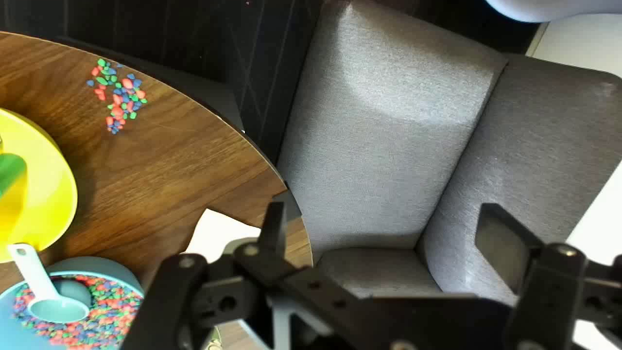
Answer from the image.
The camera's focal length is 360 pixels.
Does pixel (256, 163) fall at a range of less than 20 cm from the camera? -> No.
At what distance from the camera does pixel (264, 96) appear? I need it in cm. A rough figure will do. Digits only. -> 133
Is pixel (595, 43) less than 290 cm from the camera? -> Yes.
farther from camera: pixel (237, 44) or the scoop near (59, 311)? -> pixel (237, 44)
What distance is pixel (338, 52) from the camera at? I need it in cm. A rough figure will do. Digits only. -> 111
Assess if pixel (540, 302) is at a larger distance from the camera than pixel (465, 55). -> No.
Give the 3D distance separating pixel (465, 55) and the scoop near (59, 311). I need it in cm. A rough figure will do. Digits only. -> 126
